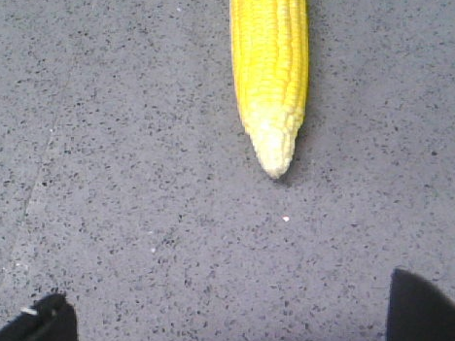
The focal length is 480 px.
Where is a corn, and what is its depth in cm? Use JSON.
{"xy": [270, 51], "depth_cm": 27.8}
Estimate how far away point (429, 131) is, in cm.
30.3
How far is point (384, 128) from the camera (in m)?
0.304
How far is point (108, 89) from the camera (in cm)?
31.8
